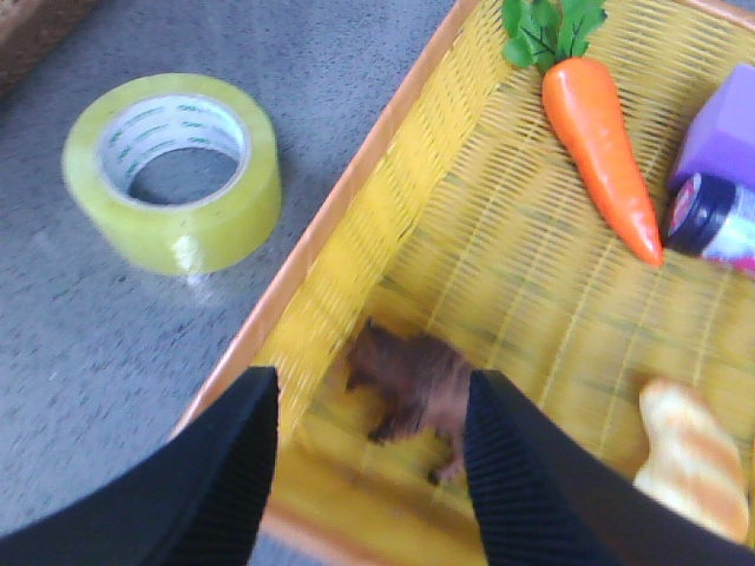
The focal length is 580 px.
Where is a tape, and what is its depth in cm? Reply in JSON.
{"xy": [158, 114], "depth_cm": 34.4}
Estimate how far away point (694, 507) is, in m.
0.250
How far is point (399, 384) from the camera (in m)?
0.274
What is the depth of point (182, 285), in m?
0.333
